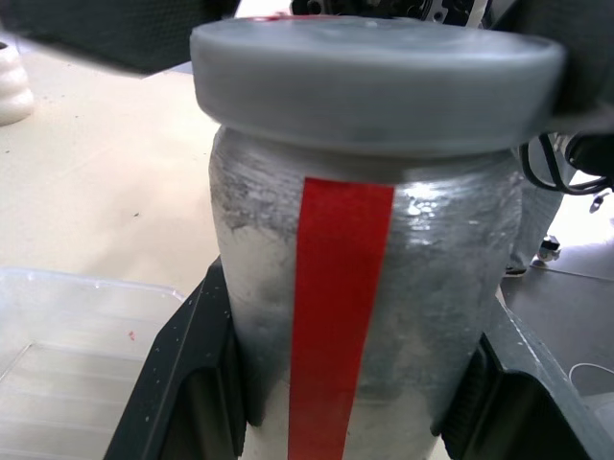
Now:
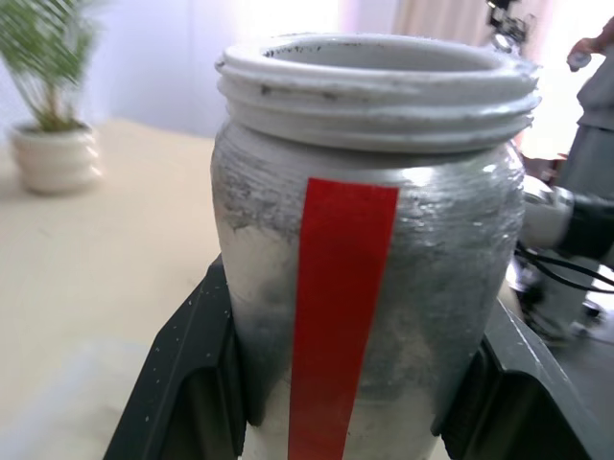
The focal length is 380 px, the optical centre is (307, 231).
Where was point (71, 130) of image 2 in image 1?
out of view
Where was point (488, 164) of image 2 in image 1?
moved
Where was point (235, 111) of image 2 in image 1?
moved
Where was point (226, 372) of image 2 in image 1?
on the gripper
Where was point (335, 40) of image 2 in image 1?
out of view
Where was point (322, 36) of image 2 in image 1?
out of view
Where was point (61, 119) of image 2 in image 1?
out of view
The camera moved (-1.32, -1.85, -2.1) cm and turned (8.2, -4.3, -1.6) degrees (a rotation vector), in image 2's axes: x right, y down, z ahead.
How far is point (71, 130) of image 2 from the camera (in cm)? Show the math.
In image 1: out of view, so can't triangulate
Depth by eye ~ 46.5 cm
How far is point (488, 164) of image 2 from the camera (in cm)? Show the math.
In image 1: it moved, so can't triangulate
Depth by eye ~ 5.7 cm
